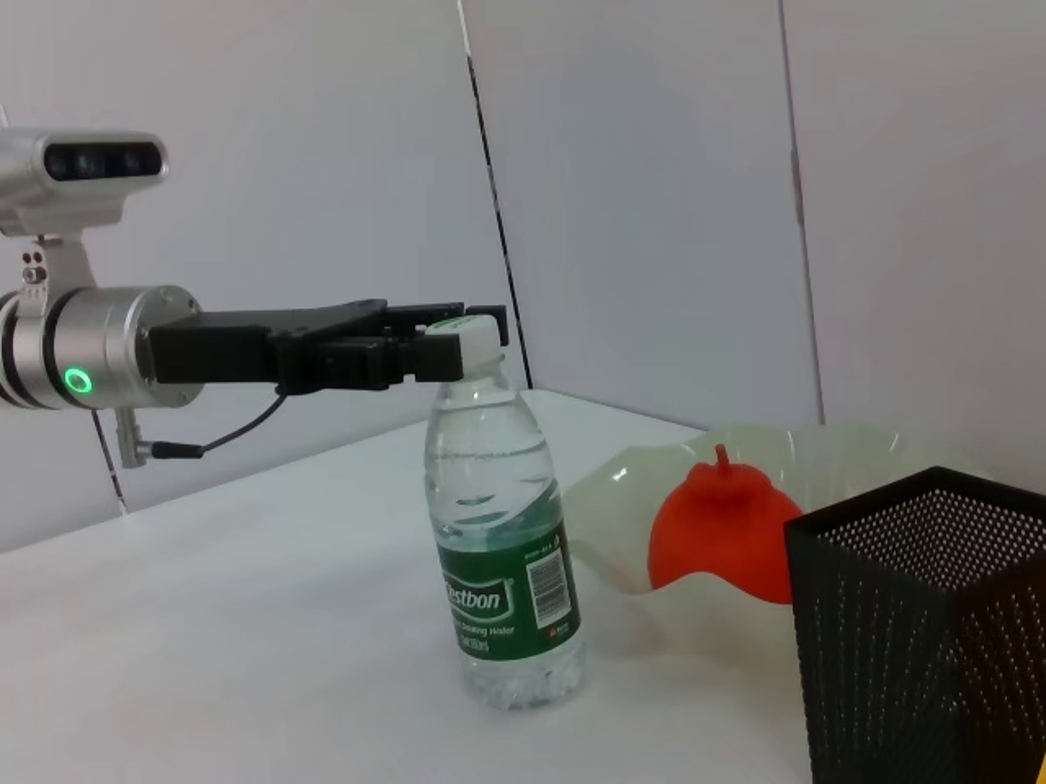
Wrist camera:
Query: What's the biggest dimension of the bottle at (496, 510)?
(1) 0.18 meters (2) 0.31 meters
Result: 1
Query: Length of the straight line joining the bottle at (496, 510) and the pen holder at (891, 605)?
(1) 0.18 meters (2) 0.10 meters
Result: 1
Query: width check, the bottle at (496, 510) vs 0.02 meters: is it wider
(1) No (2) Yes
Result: 2
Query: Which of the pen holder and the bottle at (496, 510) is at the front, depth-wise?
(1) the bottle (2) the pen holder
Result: 2
